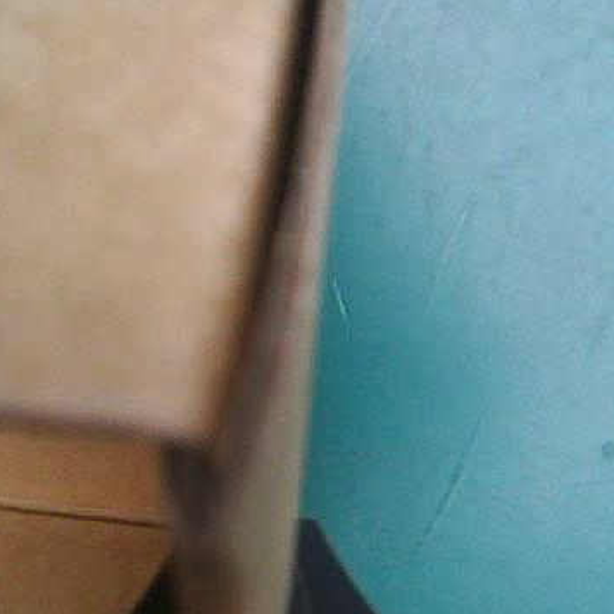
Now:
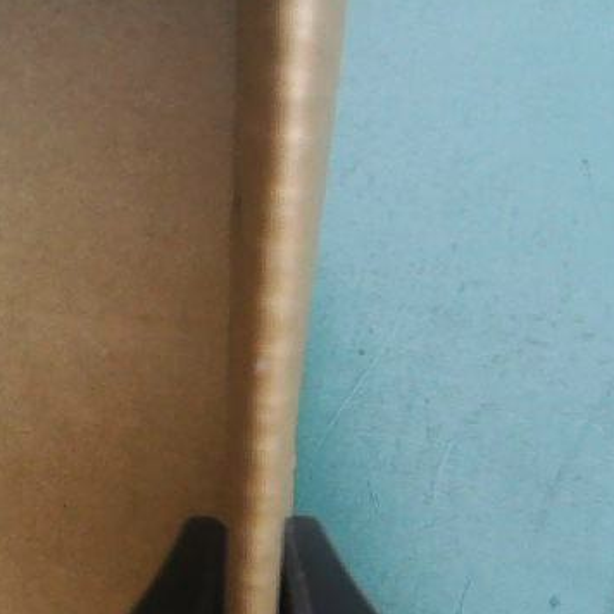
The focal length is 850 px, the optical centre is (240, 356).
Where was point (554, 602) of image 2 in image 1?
[610, 451]
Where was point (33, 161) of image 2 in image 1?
out of view
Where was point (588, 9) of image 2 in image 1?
out of view
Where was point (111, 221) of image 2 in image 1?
out of view
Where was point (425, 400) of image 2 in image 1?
[424, 148]
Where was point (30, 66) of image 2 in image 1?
out of view
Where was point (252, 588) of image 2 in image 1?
moved
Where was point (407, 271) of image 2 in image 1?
out of view
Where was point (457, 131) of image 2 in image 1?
out of view
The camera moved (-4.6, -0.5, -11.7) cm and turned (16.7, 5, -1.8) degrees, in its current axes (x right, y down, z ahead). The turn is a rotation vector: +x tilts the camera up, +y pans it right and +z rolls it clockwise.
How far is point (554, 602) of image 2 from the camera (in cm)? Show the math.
Match in image 1: (610, 451)
Lens distortion: small
Without the rotation = (610, 451) rotated by (-16.7, -5, 1.8) degrees = (543, 721)
Parallax in y = 721 - 602 = 119 px
Pixels from centre = 721 - 356 = 365 px
Depth = (focal length · move down - pixels from centre · move ahead) / parallax = (850 · (-0.5) - 365 · (-11.7)) / 119 = (-425 - (-4270.5)) / 119 = 3845.5 / 119 = 32.3 cm
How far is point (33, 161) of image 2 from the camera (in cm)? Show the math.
Match in image 1: out of view, so can't triangulate
Depth by eye ≈ 18.3 cm
